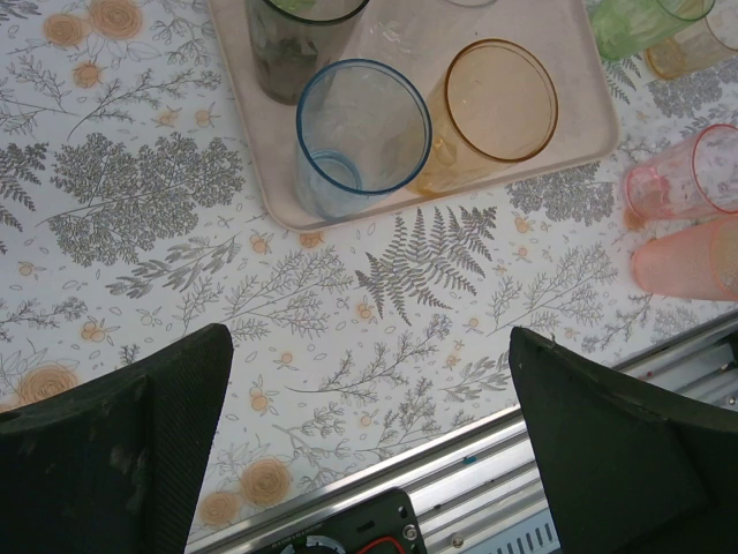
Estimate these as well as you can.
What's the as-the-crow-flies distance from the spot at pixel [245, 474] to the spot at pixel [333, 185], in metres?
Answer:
It's about 0.255 m.
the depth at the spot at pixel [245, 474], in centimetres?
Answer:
The spot at pixel [245, 474] sits about 37.0 cm away.
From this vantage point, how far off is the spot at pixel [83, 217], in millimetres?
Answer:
Around 354 mm.
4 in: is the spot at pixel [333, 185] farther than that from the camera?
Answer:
Yes.
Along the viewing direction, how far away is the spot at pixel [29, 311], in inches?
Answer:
Close to 13.4 in.
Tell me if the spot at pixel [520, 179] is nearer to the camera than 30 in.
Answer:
Yes.
